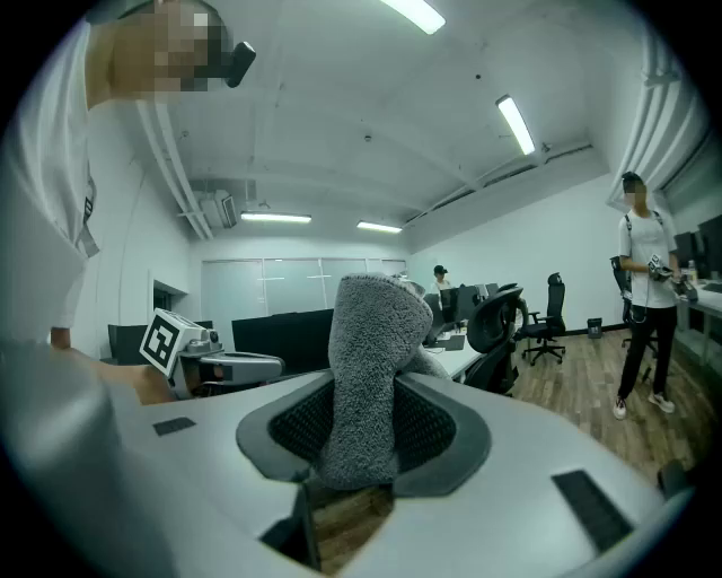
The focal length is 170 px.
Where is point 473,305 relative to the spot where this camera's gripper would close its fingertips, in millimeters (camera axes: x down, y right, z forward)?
(151, 1312, 1701)

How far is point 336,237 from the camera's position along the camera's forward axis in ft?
12.743

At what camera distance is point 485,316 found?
396 millimetres

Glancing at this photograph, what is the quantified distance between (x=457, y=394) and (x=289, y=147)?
3100mm

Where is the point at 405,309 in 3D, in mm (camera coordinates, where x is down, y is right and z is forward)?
(13, 25, 97)

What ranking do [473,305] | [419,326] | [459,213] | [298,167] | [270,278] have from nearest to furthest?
[419,326] → [473,305] → [298,167] → [270,278] → [459,213]

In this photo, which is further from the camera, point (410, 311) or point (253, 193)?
point (253, 193)

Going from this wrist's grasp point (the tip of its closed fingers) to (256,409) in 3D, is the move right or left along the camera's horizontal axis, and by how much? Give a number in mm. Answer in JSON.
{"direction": "left", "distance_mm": 35}

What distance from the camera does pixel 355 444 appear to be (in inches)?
2.97

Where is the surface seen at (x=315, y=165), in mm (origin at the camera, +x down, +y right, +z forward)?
(-2076, -799, 2473)

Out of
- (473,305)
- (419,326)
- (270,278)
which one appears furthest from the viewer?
(270,278)

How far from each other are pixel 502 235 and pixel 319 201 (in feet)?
12.820

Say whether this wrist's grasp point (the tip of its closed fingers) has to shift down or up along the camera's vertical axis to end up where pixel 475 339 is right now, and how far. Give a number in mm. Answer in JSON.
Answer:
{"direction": "down", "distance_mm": 81}

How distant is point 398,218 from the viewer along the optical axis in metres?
4.771

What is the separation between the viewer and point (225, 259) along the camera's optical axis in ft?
8.647

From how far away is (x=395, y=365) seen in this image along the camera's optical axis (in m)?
0.088

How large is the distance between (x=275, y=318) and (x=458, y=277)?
12.841ft

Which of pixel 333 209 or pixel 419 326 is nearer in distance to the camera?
pixel 419 326

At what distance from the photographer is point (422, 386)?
0.244 ft

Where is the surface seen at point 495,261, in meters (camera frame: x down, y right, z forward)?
(-0.537, 2.664, 2.895)

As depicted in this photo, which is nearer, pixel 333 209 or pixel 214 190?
pixel 214 190

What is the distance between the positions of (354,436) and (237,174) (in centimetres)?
327.7

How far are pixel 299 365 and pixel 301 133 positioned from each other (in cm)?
278.8

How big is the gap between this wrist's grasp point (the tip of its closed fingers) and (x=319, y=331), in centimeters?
78.0

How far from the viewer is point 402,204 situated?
3.862 m

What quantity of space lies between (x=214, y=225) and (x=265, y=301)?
1834mm

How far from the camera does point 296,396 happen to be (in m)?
0.066
